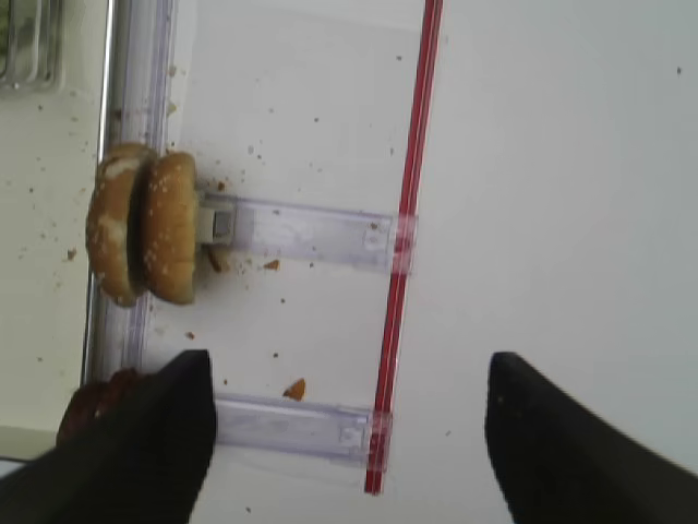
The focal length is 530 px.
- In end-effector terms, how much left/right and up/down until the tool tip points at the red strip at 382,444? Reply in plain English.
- Needs 0.8in right and 6.9in down to point at the red strip at 382,444.
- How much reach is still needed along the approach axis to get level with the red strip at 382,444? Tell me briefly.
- The red strip at 382,444: 7.0in.
